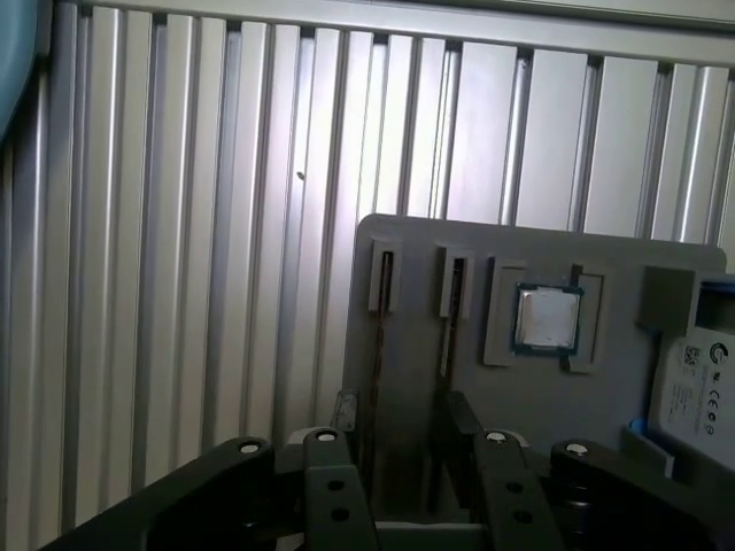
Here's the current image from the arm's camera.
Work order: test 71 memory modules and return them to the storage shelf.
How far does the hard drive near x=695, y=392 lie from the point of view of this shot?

Approximately 21.9 cm.

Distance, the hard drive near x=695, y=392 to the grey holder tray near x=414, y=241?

They're about 15.6 cm apart.

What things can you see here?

A gripper, a grey holder, a processor, a hard drive and a ridged metal surface.

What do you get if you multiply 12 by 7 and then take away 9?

75.

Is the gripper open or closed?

Open.

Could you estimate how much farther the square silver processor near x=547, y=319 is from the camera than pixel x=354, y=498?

It's 15.2 cm deeper.

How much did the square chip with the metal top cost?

I can't tell its price from a photo.

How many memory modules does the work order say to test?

71 memory modules.

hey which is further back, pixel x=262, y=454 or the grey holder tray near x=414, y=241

The grey holder tray near x=414, y=241, by depth.

